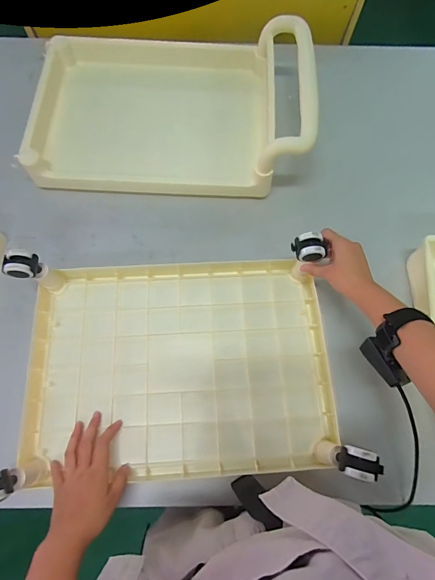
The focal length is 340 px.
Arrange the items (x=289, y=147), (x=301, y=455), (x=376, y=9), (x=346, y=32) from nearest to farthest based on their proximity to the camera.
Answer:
(x=301, y=455) < (x=289, y=147) < (x=346, y=32) < (x=376, y=9)

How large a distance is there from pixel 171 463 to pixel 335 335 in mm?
354

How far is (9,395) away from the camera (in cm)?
58.6

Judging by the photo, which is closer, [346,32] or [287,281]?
[287,281]

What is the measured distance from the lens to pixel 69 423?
53.0 centimetres

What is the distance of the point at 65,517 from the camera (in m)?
0.423

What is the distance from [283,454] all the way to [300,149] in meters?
0.497

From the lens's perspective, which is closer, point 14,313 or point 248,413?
point 248,413

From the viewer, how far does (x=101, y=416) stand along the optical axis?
1.758 feet

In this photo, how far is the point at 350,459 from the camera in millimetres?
440

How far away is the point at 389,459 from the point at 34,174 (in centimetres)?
80.0

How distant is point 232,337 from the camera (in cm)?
57.2

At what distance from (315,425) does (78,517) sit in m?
0.352

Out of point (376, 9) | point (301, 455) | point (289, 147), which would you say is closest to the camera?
point (301, 455)

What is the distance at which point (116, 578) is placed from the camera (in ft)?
0.918

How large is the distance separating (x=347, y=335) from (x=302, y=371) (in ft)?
0.394

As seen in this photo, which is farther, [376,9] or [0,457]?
[376,9]

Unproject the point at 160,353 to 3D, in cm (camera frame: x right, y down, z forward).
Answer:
(-9.5, 10.6, 57.0)

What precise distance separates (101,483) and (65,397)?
0.150 metres

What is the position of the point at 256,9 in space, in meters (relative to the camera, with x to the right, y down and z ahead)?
(0.097, -0.704, 0.852)

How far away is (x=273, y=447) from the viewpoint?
0.524 m

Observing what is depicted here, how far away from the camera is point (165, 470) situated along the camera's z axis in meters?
0.518

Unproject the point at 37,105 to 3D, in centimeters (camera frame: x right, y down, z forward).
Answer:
(-35.2, -36.2, 66.5)
